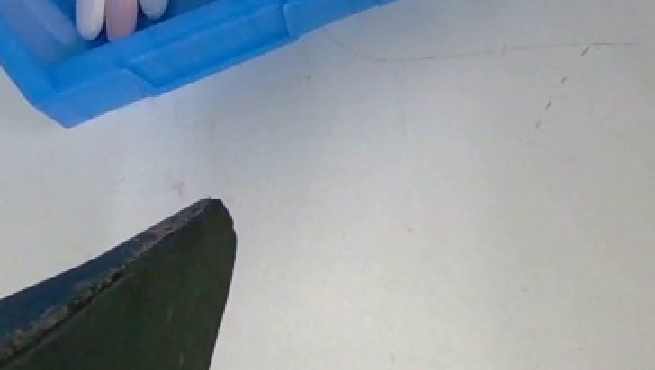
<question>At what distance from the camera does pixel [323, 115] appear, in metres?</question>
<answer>0.38 m, roughly.</answer>
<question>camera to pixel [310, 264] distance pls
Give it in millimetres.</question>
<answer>I'd say 364 mm.</answer>
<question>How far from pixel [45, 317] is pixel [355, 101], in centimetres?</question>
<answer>About 29 cm.</answer>
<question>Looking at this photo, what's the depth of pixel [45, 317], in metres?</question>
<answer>It's about 0.10 m away.</answer>
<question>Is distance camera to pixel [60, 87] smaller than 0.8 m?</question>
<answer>yes</answer>
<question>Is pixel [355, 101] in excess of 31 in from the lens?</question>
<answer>no</answer>
